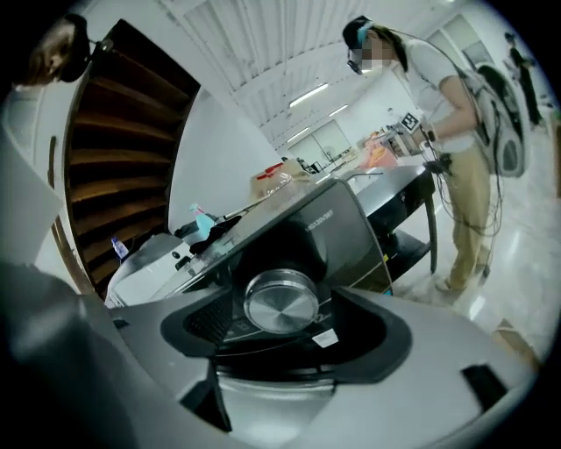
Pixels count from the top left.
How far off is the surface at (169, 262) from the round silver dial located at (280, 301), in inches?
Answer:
about 29.1 inches
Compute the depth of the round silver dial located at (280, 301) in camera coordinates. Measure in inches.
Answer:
about 3.7 inches
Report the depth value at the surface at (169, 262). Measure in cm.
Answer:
about 54.4 centimeters
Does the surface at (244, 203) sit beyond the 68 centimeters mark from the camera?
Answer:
yes
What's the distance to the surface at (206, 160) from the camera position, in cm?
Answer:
about 138.8 centimeters
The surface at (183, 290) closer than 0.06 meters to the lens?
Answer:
no
